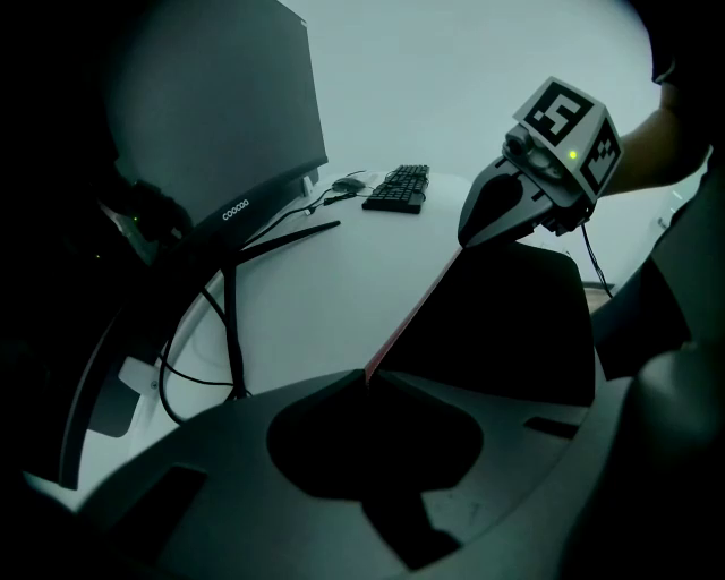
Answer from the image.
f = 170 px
the dark mat sheet at (510, 318) camera range (millimetres): 160
point (230, 391) depth estimate (millimetres): 129
the dark mat sheet at (510, 318) / point (231, 161) distance (millimetres): 365
point (421, 394) distance from lens (millimetres): 68
point (267, 151) vs point (496, 232) depth delta (millimetres): 39
